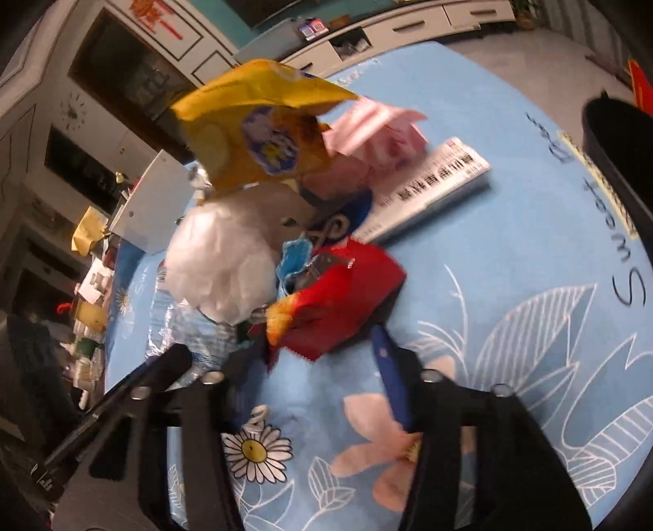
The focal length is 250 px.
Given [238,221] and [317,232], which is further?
[317,232]

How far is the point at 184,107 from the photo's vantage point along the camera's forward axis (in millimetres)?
72

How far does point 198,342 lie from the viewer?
14.0cm

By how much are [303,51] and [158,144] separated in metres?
1.888

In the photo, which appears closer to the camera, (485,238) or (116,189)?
(485,238)

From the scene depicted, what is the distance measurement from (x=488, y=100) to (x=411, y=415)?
0.271 metres

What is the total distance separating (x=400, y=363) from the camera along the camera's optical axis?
8.6 centimetres

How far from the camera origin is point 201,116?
2.96 inches

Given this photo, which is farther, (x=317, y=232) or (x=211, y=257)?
(x=317, y=232)

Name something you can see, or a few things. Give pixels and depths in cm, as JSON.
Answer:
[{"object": "red snack packet", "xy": [335, 298], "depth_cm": 11.8}, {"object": "white printed box", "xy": [428, 187], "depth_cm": 14.0}, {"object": "yellow bag", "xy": [261, 127], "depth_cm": 9.8}]

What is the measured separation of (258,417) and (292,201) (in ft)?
0.498

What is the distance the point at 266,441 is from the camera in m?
0.141

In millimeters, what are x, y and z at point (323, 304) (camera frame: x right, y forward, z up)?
(0, 116, -18)

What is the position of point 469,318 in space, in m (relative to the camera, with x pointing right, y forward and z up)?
(0.078, 0.115, -0.028)

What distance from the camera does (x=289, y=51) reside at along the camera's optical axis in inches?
48.23

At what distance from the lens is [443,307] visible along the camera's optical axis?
0.126 meters

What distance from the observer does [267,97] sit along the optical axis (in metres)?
0.092

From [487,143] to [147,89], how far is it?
4.030m
